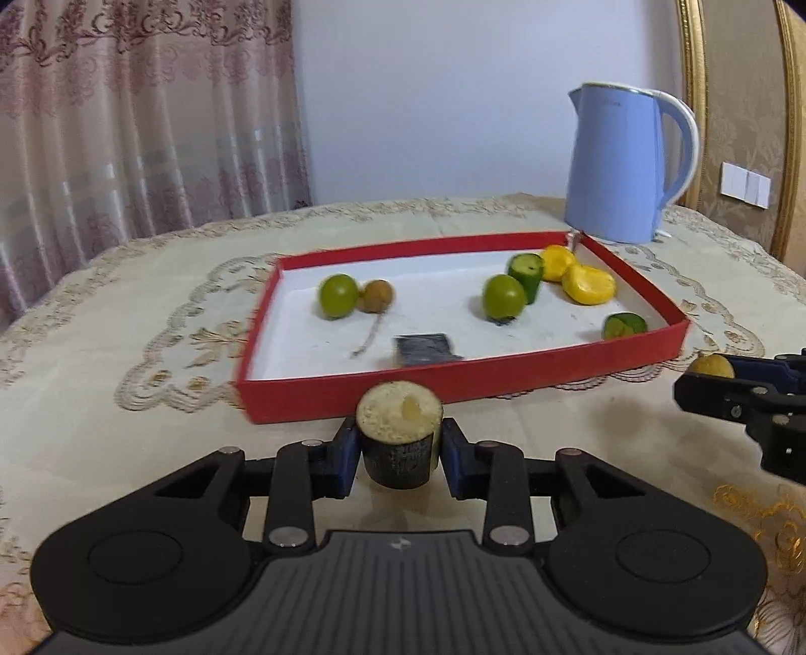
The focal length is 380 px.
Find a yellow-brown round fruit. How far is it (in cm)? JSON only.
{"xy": [379, 294], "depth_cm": 29.4}
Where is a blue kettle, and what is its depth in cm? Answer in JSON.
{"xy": [617, 196], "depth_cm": 43.3}
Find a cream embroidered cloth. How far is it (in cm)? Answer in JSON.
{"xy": [116, 390], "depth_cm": 23.7}
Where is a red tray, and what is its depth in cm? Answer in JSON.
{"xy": [283, 396], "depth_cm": 19.7}
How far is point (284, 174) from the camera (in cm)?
124.4
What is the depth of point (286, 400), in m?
0.199
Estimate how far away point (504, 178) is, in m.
1.172
